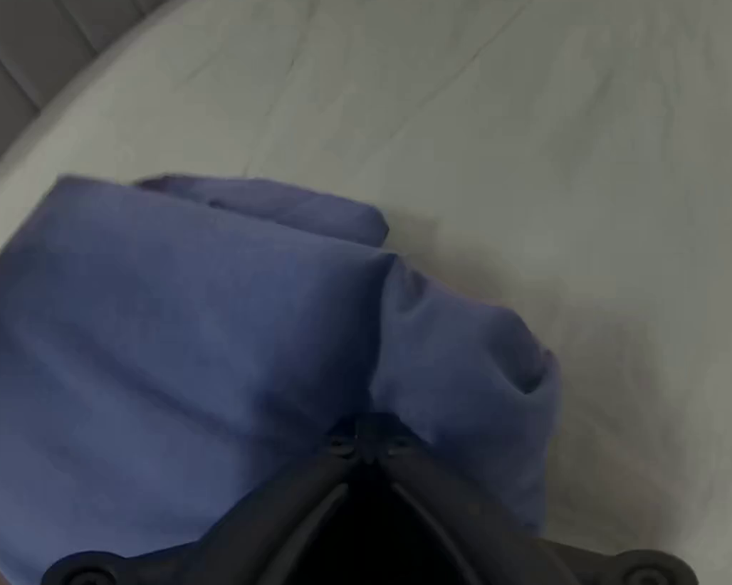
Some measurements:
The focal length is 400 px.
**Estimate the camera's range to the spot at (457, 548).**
0.060 m

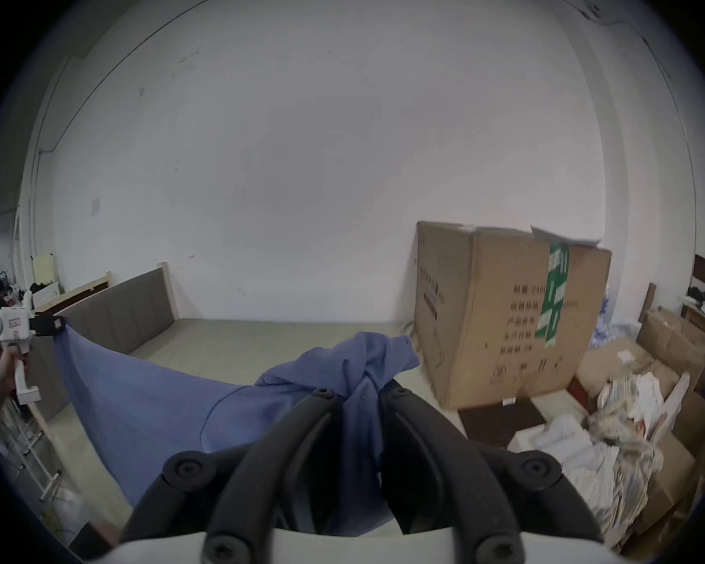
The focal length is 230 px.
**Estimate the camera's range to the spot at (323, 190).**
1.001 m

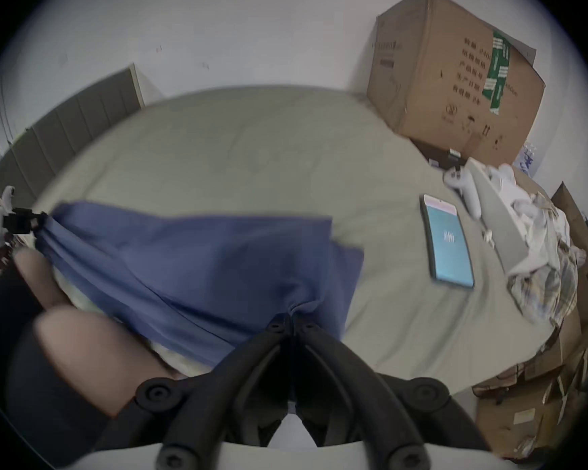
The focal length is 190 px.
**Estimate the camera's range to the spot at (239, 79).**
0.837 m

